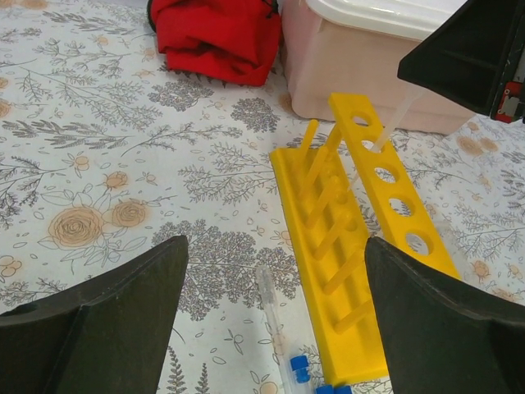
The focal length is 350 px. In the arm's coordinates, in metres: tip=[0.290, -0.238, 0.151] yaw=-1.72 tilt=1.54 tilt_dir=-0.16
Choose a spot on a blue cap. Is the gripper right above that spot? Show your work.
Blue cap: at (299, 361)
Going straight down, the gripper lands at: (228, 344)
Offset right in the image ≈ 0.052 m
Offset up in the image ≈ -0.010 m
Image right, in the arm's axes = (cos(yaw), sin(yaw)) = (cos(-1.72), sin(-1.72)) = (-0.149, -0.989)
Image up, in the arm's axes = (-sin(yaw), cos(yaw)) = (0.989, -0.149)
Move = offset right × image right + offset up × image up = 0.052 × (-0.149, -0.989) + (-0.010) × (0.989, -0.149) = (-0.018, -0.050) m
Goal = tip + move = (0.290, -0.238) + (-0.018, -0.050) = (0.272, -0.288) m
Distance to move = √((-0.018)² + (-0.050)²) = 0.053 m
Lined up (within 0.02 m)? 0.053 ≥ 0.02, so no
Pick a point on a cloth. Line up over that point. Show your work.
Cloth: at (216, 34)
Going straight down, the gripper lands at: (228, 344)
Offset right in the image ≈ -0.055 m
Offset up in the image ≈ 0.337 m
Image right, in the arm's axes = (cos(yaw), sin(yaw)) = (cos(-1.72), sin(-1.72)) = (-0.149, -0.989)
Image up, in the arm's axes = (-sin(yaw), cos(yaw)) = (0.989, -0.149)
Move = offset right × image right + offset up × image up = -0.055 × (-0.149, -0.989) + 0.337 × (0.989, -0.149) = (0.341, 0.004) m
Goal = tip + move = (0.290, -0.238) + (0.341, 0.004) = (0.631, -0.234) m
Distance to move = √(0.341² + 0.004²) = 0.341 m
Already lined up (within 0.02 m)? 0.341 ≥ 0.02, so no
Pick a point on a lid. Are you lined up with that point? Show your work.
Lid: at (405, 18)
Going straight down, the gripper lands at: (228, 344)
Offset right in the image ≈ 0.118 m
Offset up in the image ≈ 0.258 m
Image right, in the arm's axes = (cos(yaw), sin(yaw)) = (cos(-1.72), sin(-1.72)) = (-0.149, -0.989)
Image up, in the arm's axes = (-sin(yaw), cos(yaw)) = (0.989, -0.149)
Move = offset right × image right + offset up × image up = 0.118 × (-0.149, -0.989) + 0.258 × (0.989, -0.149) = (0.238, -0.155) m
Goal = tip + move = (0.290, -0.238) + (0.238, -0.155) = (0.528, -0.393) m
Distance to move = √(0.238² + (-0.155)²) = 0.284 m
Lined up (within 0.02 m)? 0.284 ≥ 0.02, so no
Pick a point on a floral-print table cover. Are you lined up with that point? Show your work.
Floral-print table cover: at (101, 151)
Going straight down, the gripper lands at: (228, 344)
Offset right in the image ≈ -0.139 m
Offset up in the image ≈ 0.167 m
Image right, in the arm's axes = (cos(yaw), sin(yaw)) = (cos(-1.72), sin(-1.72)) = (-0.149, -0.989)
Image up, in the arm's axes = (-sin(yaw), cos(yaw)) = (0.989, -0.149)
Move = offset right × image right + offset up × image up = -0.139 × (-0.149, -0.989) + 0.167 × (0.989, -0.149) = (0.186, 0.113) m
Goal = tip + move = (0.290, -0.238) + (0.186, 0.113) = (0.476, -0.125) m
Distance to move = √(0.186² + 0.113²) = 0.218 m
Lined up (within 0.02 m)? 0.218 ≥ 0.02, so no
